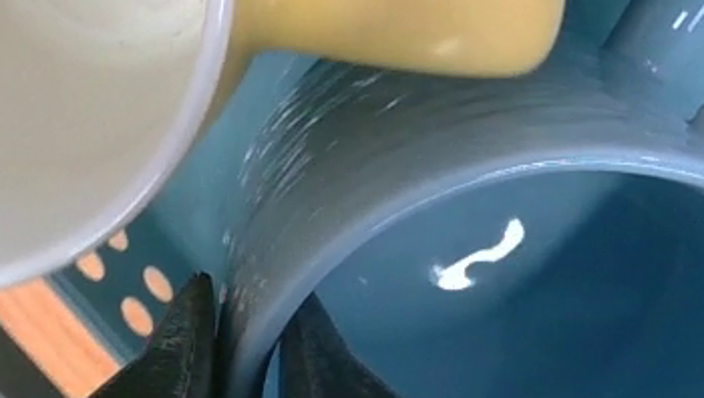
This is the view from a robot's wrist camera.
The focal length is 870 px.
**Work out how far the spot at [244, 141] is from the camera's viewpoint. Answer in centimeters.**
19.6 centimetres.

**Work out how far the spot at [628, 378] is from the camera's viewpoint. Answer in centimeters.**
17.4 centimetres.

**Work out how far the spot at [182, 344] is from the camera's viewpoint. Answer in centimeters.**
10.8 centimetres.

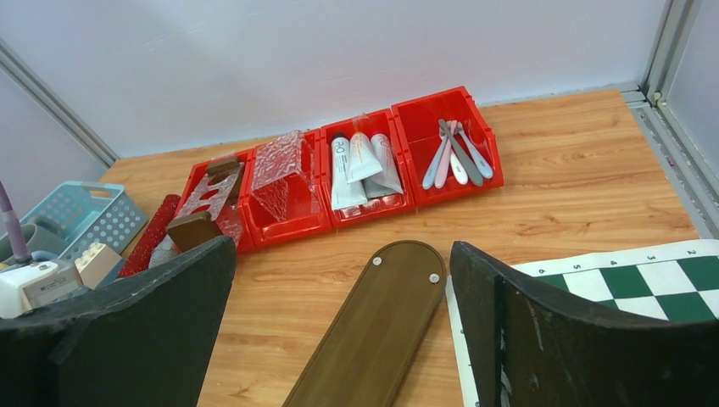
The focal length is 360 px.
**Work out how far the spot at [266, 212] is from the camera's viewpoint. Answer in centimeters.**
55.5 centimetres.

**Work out how far the spot at [201, 288] is from the camera's viewpoint. Answer in centimeters.**
11.6 centimetres.

**Work out how far the spot at [682, 288] is from the camera's viewpoint. Answer in centimeters.**
36.2 centimetres.

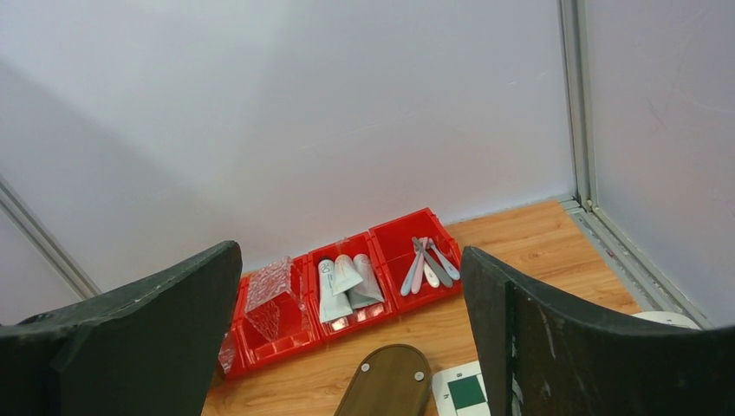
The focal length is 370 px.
**Work out how far the spot at [88, 306] is from the camera's viewpoint. Answer in centimeters.**
8.3 centimetres.

**Work out how far the spot at [23, 133] is from the camera's viewpoint. Answer in centimeters.**
77.6 centimetres.

**Work out how far the spot at [205, 365] is from the camera's viewpoint. Answer in centimeters.**
11.7 centimetres.

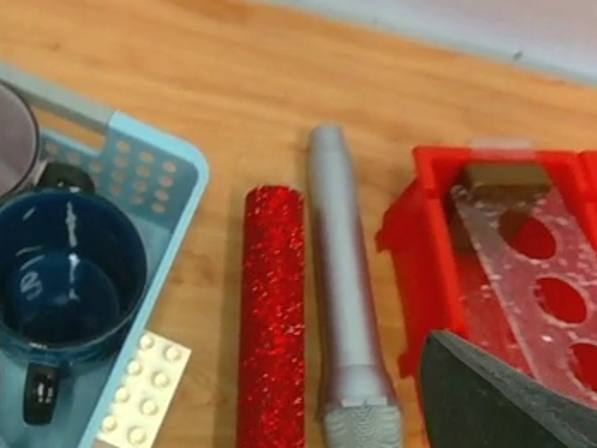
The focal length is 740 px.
**Work out how far the spot at [402, 143] is from the camera's viewpoint. Answer in centimeters.**
57.9 centimetres.

**Work out how far the spot at [448, 112] is from the camera's viewpoint. Answer in centimeters.**
60.6 centimetres.

**Work out how far the spot at [138, 349] is from the camera's viewpoint. Answer in centimeters.**
38.7 centimetres.

